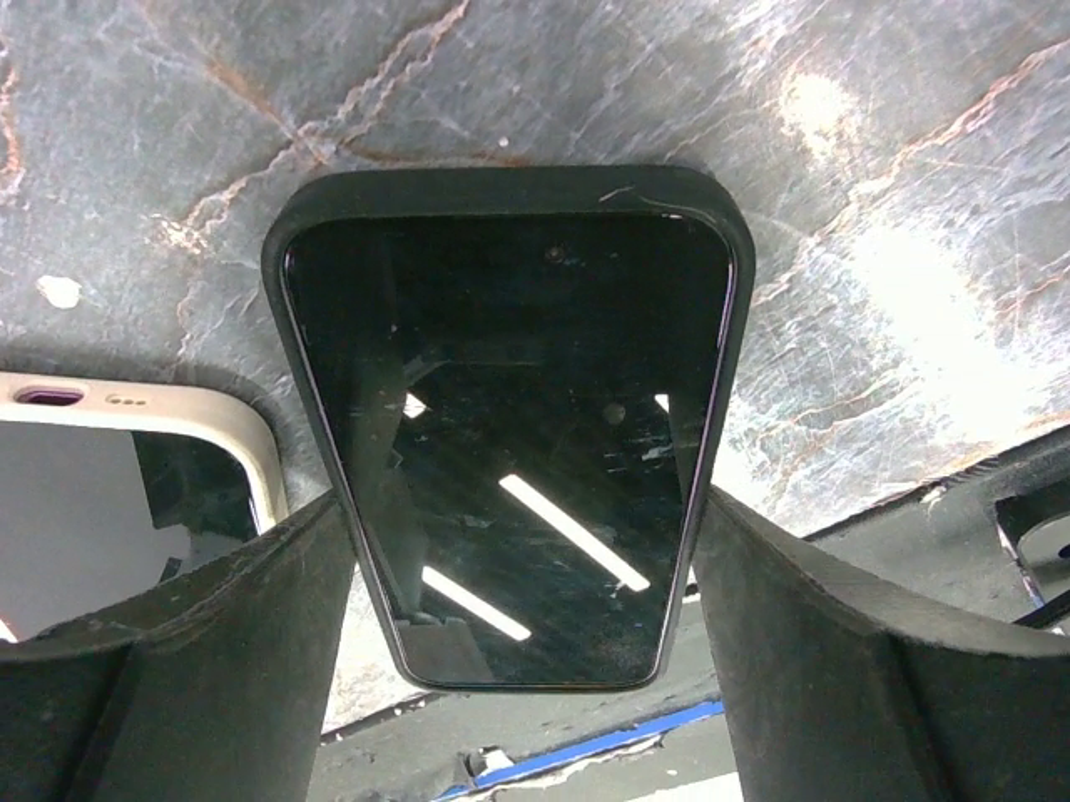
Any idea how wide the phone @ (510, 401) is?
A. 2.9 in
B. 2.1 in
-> A.
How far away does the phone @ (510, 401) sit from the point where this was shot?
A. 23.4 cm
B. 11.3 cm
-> B.
